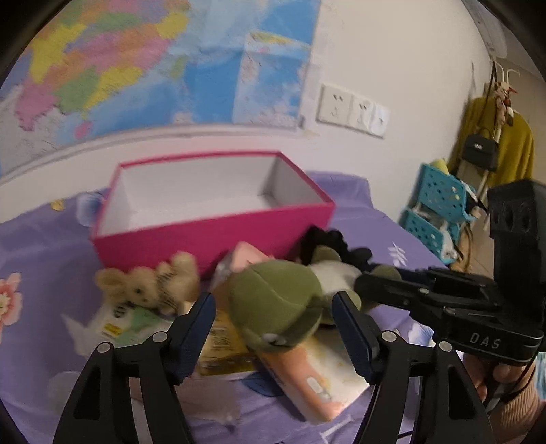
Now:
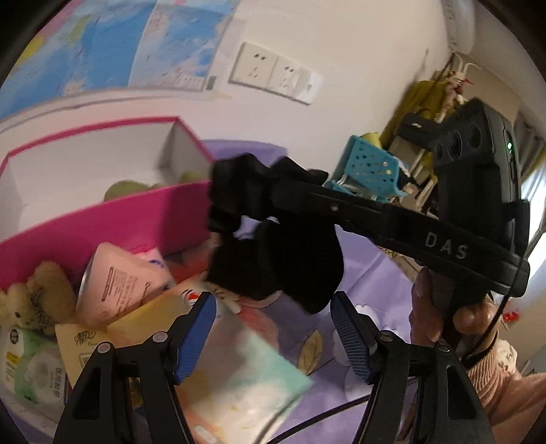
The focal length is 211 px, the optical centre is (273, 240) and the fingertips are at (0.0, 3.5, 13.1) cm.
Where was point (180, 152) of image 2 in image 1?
[285, 181]
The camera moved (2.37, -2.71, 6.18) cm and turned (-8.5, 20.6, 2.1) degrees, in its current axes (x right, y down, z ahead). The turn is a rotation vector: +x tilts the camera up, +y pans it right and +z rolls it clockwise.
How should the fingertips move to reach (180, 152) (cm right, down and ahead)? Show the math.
Match in image 1: (285, 181)
Lens distortion: too large to triangulate
Estimated depth ~ 26.3 cm
Right of the camera ~ -13.4 cm
Down from the camera ~ -12.7 cm
Offset = (right, down, depth) - fingertips = (-13.4, -12.7, 26.3) - (0.0, 3.5, 13.1) = (-13.4, -16.2, 13.2) cm
Between the fingers? no
